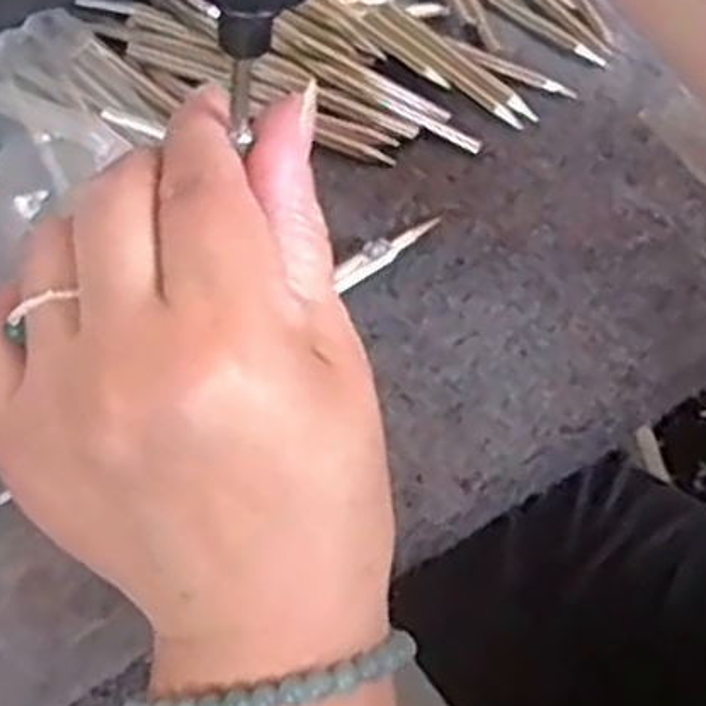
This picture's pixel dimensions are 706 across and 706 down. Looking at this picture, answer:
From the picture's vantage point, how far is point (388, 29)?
367mm

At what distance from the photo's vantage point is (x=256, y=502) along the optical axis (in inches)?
8.40

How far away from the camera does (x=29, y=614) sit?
0.959ft

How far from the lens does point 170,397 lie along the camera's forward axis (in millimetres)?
202

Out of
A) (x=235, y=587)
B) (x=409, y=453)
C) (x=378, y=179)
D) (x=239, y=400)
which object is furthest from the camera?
(x=378, y=179)

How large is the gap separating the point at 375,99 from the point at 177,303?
0.564ft

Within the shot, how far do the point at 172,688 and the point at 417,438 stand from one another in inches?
4.38

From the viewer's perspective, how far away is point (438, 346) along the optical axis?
1.090 feet

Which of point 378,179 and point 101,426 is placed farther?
point 378,179

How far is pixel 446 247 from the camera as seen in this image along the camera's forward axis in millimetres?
345

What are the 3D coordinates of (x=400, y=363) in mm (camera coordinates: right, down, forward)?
(13, 3, 329)

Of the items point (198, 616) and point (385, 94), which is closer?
point (198, 616)

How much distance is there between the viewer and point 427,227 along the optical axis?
0.346 meters

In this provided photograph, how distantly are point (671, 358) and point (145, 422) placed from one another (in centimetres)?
18.7

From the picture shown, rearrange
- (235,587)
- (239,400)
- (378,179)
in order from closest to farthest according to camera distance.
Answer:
(239,400) < (235,587) < (378,179)

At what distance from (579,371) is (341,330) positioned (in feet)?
0.391

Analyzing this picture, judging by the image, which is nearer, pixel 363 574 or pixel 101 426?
pixel 101 426

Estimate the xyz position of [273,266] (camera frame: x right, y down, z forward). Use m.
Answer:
(-0.015, -0.016, 0.213)

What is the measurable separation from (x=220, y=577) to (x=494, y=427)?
0.122 metres

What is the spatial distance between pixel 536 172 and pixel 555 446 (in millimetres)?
89

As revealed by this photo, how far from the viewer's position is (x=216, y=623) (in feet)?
0.751

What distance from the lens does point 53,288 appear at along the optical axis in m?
0.223

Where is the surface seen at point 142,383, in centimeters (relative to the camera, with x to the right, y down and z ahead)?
(-3.8, 0.6, 20.4)
